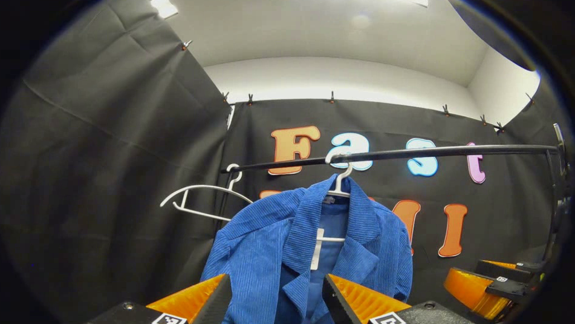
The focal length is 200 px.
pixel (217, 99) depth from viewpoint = 44.3 inches
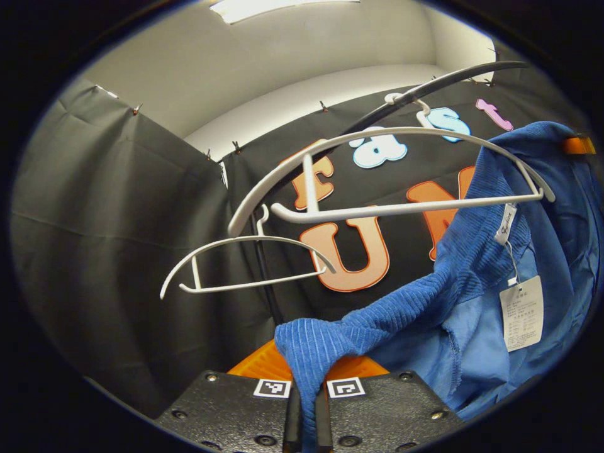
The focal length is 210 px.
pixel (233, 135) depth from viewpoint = 69.7 inches
